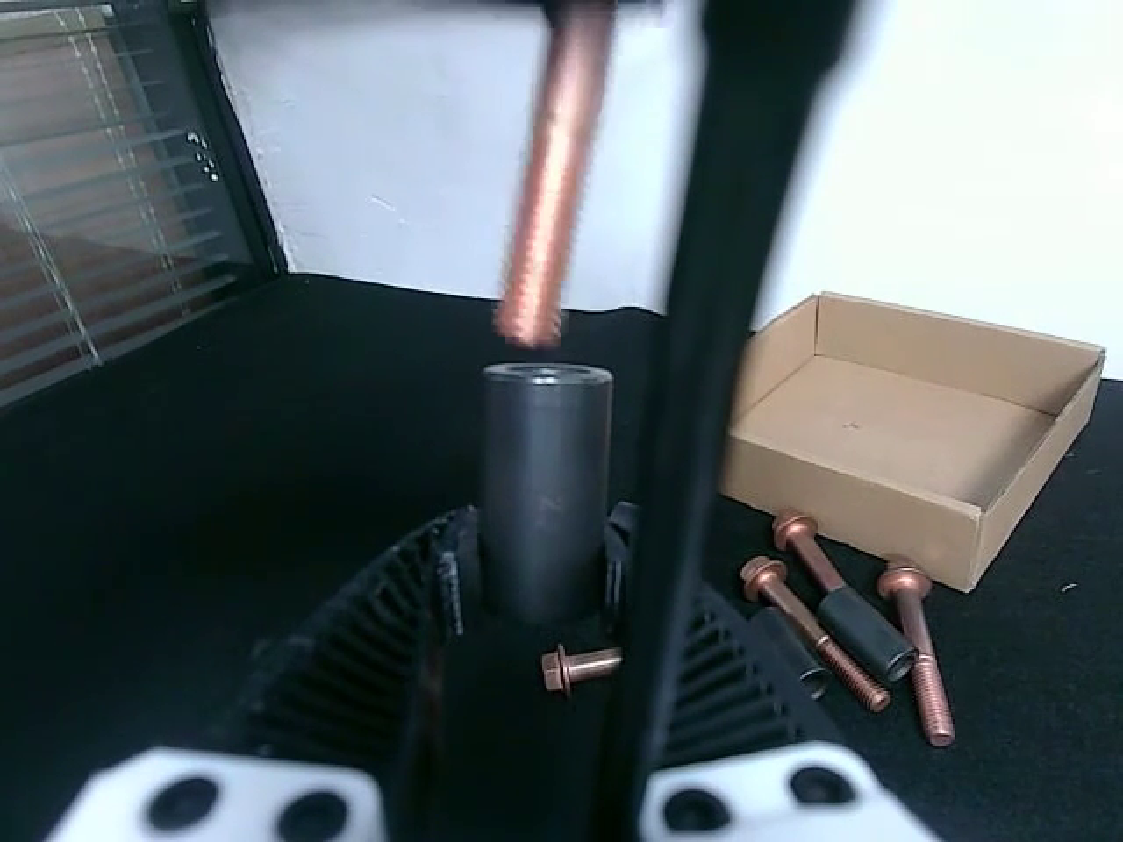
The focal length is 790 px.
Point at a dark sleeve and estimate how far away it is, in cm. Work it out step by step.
Location: (546, 483)
Edges: (541, 623), (548, 364)
Size in the image = sqrt((548 - 541)^2 + (623 - 364)^2) = 259 px
Real size: about 3.9 cm
Depth = focal length * real size / size in the image = 790 * 3.9 / 259 = 11.9 cm
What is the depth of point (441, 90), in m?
0.538
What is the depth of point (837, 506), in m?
0.321
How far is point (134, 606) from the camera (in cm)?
34.7
